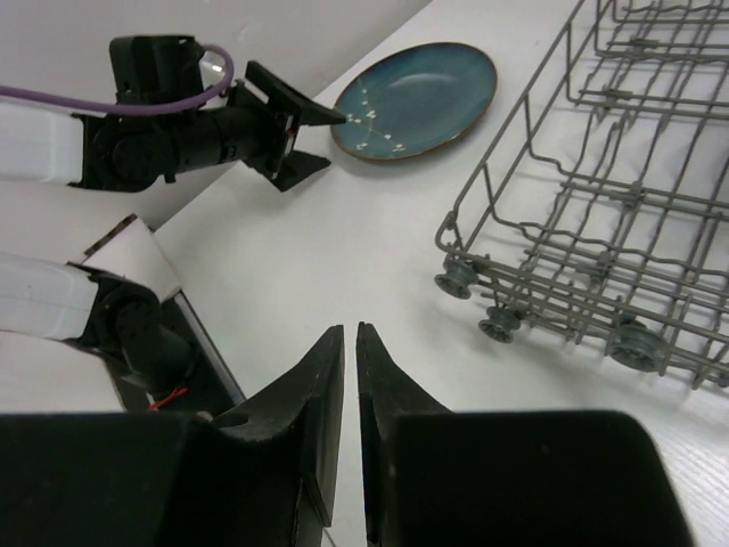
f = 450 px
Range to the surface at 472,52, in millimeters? Maybe 556mm.
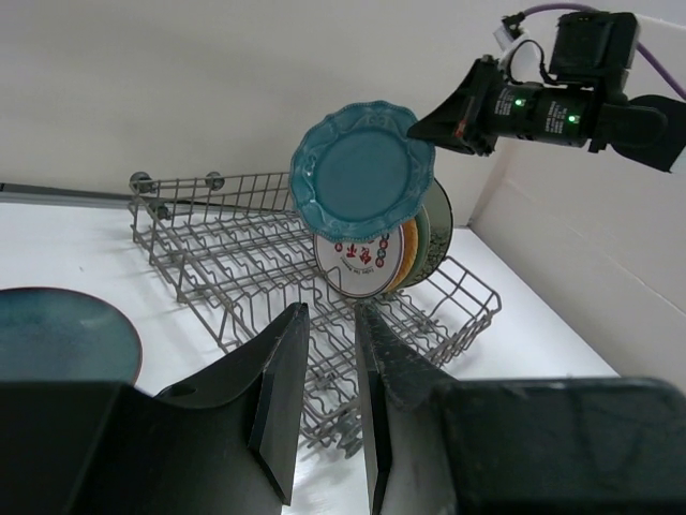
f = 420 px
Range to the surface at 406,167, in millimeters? Maybe 537mm.
